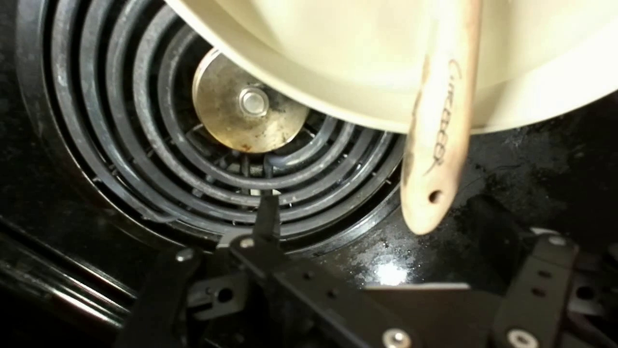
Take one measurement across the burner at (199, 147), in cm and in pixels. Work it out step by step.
Real span ~ 21.5 cm
Opposite edges: (17, 45), (357, 236)
Span in pixels = sqrt((357 - 17)**2 + (236 - 45)**2) = 390 px
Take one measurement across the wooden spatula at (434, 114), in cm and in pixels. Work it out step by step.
Real span ~ 2.1 cm
Opposite edges: (413, 110), (470, 121)
Span in pixels = sqrt((470 - 413)**2 + (121 - 110)**2) = 58 px
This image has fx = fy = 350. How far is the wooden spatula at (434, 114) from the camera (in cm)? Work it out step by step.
Depth = focal length * real span / span in pixels = 350 * 2.1 / 58 = 12.7 cm
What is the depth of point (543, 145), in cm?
24.0
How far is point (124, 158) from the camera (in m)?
0.190
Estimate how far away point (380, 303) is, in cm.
8.8
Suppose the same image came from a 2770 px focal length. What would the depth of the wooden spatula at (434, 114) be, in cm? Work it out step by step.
Depth = focal length * real span / span in pixels = 2770 * 2.1 / 58 = 100.3 cm
